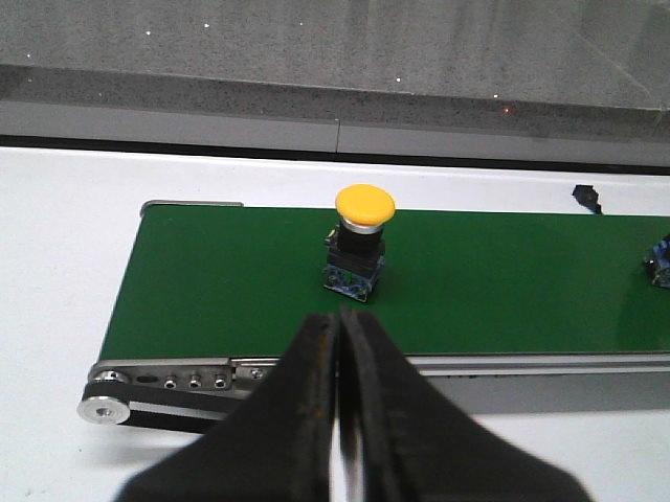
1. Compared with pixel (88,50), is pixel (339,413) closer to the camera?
Yes
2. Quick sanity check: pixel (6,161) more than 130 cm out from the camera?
No
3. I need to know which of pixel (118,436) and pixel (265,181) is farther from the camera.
Pixel (265,181)
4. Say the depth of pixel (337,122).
58.8 cm
